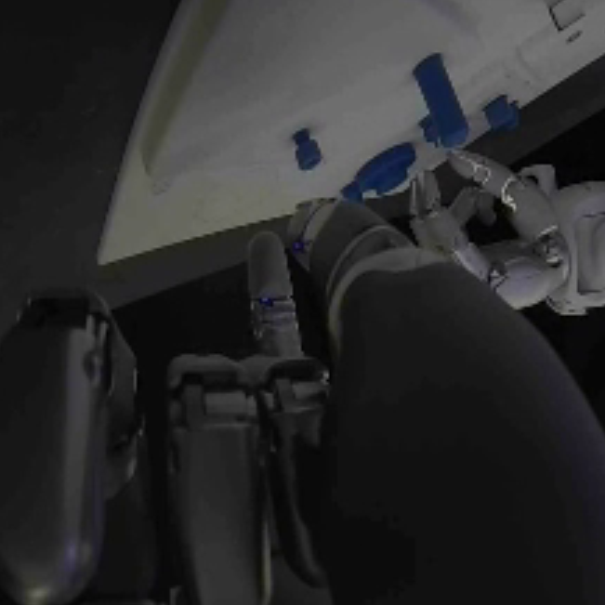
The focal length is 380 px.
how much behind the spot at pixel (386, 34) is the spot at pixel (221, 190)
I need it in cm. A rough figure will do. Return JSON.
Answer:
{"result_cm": 8}
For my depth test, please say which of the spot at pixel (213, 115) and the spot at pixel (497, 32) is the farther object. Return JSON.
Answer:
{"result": "spot at pixel (497, 32)"}
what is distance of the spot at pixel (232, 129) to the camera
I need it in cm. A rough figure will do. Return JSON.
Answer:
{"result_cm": 15}
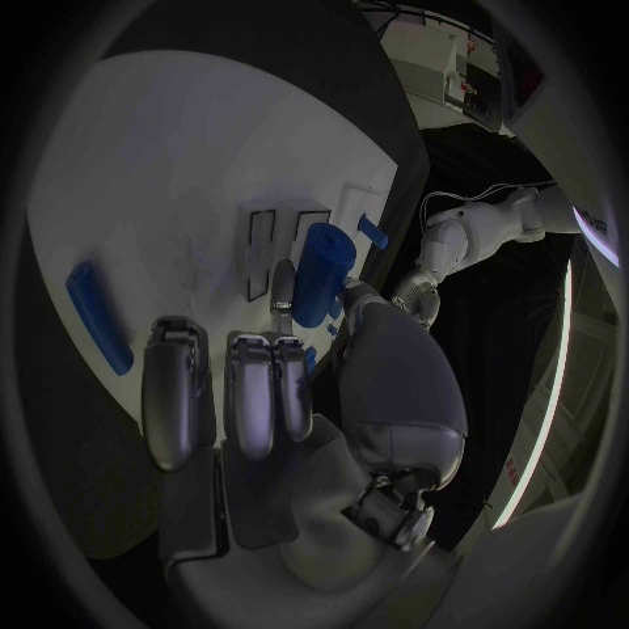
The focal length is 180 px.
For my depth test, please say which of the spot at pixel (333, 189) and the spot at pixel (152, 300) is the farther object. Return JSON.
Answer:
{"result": "spot at pixel (333, 189)"}
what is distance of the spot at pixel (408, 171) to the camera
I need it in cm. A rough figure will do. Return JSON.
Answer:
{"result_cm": 28}
